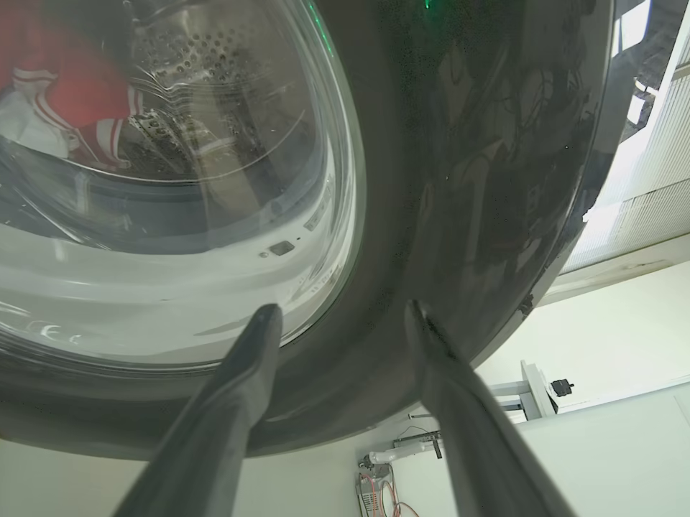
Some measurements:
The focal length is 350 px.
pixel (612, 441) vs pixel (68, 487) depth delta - 2.8 feet
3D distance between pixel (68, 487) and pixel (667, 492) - 6.0 feet
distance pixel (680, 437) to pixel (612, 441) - 0.8 feet
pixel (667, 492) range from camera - 4.0 feet
